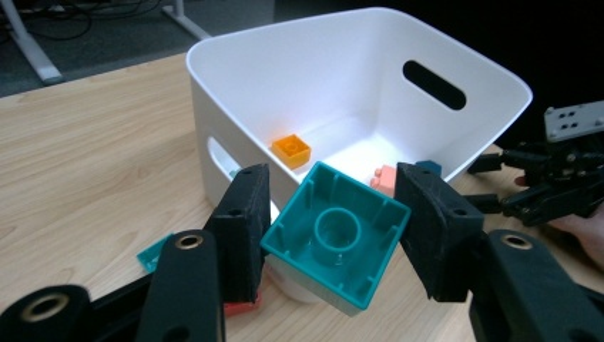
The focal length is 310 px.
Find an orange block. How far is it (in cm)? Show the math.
Location: (291, 150)
Endpoints: (280, 138), (305, 163)
Size in the image = √((305 − 280)² + (163 − 138)²) = 35 px
Physical size ≈ 3.9 cm
Depth = focal length × physical size / size in the image = 310 × 3.9 / 35 = 34.5 cm
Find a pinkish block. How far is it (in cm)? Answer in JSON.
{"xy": [385, 178], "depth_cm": 32.1}
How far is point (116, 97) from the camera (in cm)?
37.2
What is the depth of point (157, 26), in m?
1.687
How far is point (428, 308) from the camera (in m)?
0.278
